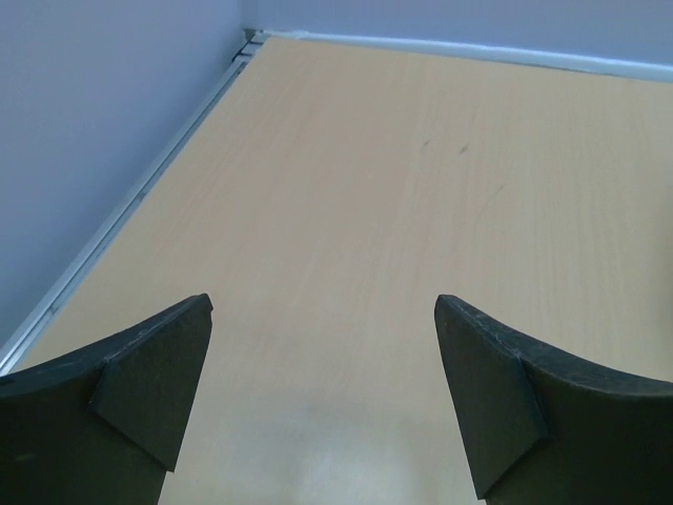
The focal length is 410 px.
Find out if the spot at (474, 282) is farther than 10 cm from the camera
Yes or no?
yes
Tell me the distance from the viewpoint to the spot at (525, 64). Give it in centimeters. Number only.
47.6
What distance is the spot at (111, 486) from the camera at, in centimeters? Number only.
8.6
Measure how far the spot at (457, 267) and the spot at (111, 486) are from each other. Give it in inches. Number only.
10.0
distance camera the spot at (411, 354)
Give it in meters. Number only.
0.260
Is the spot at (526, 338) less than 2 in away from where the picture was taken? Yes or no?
no
